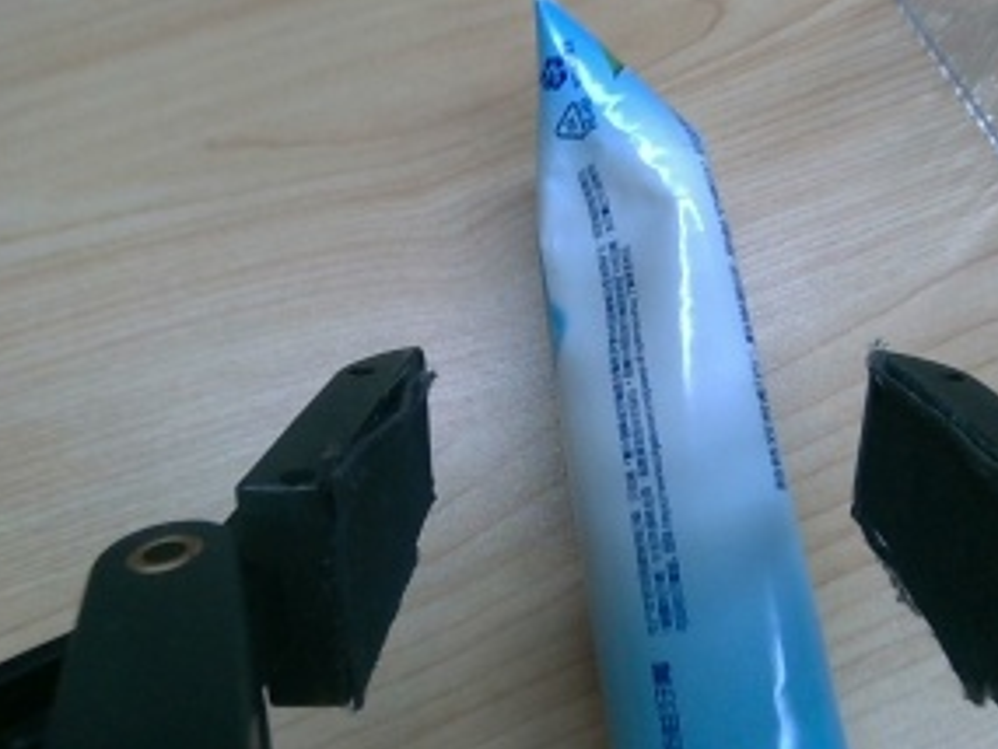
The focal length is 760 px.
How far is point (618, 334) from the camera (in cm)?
13.2
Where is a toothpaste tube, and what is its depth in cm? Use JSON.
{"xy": [719, 708], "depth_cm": 10.9}
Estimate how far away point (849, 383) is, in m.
0.168
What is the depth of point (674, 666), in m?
0.113
